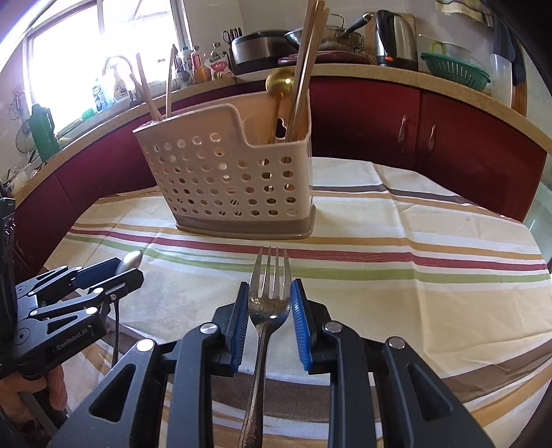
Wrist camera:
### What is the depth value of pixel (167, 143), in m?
0.177m

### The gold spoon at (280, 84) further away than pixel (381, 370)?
yes

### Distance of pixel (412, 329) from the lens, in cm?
13.2cm

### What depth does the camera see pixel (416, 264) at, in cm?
17.6cm

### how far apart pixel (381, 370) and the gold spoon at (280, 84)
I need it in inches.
9.1in

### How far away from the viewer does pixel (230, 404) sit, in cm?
11.7cm

